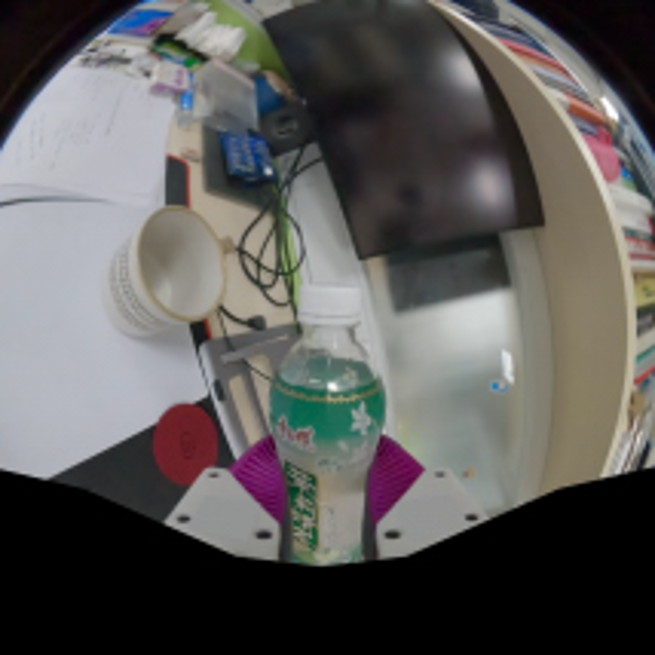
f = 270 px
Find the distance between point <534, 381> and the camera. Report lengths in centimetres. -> Depth: 36.9 centimetres.
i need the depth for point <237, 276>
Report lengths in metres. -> Maybe 0.357 metres.
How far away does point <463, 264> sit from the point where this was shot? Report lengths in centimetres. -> About 40.4 centimetres.
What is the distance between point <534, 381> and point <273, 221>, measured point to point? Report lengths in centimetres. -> They're about 56.6 centimetres apart.
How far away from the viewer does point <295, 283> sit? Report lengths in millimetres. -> 480 millimetres, roughly.
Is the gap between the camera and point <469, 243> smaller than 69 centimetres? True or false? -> True
